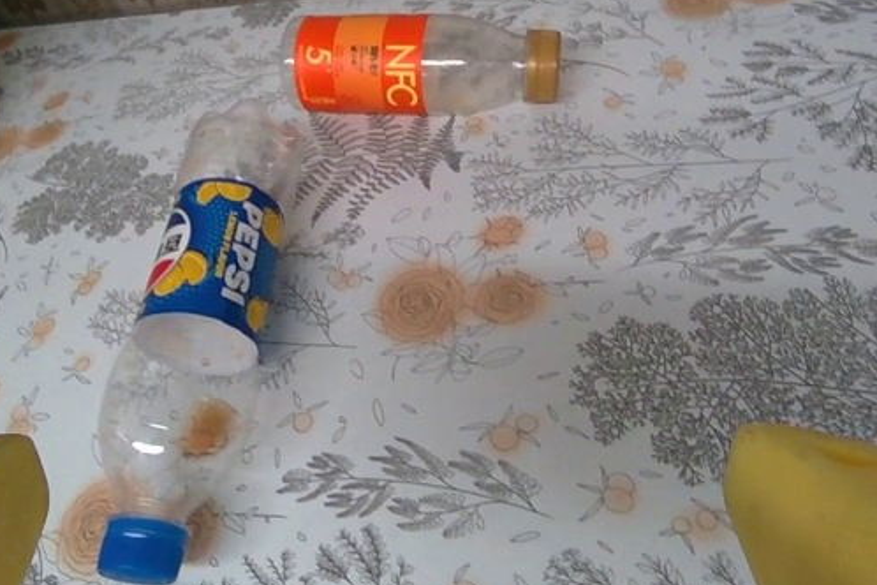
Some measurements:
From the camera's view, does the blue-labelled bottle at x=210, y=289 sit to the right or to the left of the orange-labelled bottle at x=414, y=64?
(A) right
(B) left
B

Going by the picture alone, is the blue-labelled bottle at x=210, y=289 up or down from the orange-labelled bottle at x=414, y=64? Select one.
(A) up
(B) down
B

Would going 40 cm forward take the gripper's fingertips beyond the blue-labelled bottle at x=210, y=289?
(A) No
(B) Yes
B

